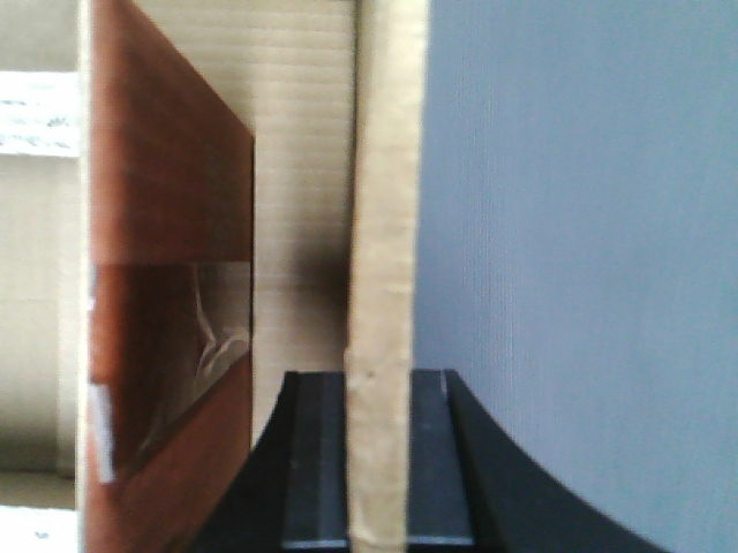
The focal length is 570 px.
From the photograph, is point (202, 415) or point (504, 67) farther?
point (504, 67)

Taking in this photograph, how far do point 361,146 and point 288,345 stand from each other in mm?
187

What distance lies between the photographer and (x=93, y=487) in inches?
3.59

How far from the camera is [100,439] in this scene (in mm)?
95

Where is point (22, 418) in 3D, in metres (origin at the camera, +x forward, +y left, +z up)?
(0.238, 0.144, -0.068)

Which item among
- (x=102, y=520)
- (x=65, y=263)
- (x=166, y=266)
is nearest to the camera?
(x=102, y=520)

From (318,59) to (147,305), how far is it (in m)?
0.169

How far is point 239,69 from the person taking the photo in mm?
250

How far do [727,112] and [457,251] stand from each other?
199mm

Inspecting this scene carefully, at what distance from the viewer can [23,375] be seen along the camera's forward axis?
240mm

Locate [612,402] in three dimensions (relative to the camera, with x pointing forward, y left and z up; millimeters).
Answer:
(361, -153, -92)

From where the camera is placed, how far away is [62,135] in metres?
0.167

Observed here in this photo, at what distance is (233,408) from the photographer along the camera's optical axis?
0.188 m

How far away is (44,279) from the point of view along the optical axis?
0.240m

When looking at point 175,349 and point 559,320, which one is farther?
point 559,320

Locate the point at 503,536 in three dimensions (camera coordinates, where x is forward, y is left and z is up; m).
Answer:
(0.061, -0.014, -0.030)

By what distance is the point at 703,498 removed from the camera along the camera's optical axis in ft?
1.158

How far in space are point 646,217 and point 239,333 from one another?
27.2cm

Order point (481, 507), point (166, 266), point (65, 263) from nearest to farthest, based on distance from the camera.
1. point (481, 507)
2. point (166, 266)
3. point (65, 263)

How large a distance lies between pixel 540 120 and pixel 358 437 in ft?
1.102

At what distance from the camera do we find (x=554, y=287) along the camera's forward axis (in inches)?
14.32

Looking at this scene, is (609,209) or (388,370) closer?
(388,370)
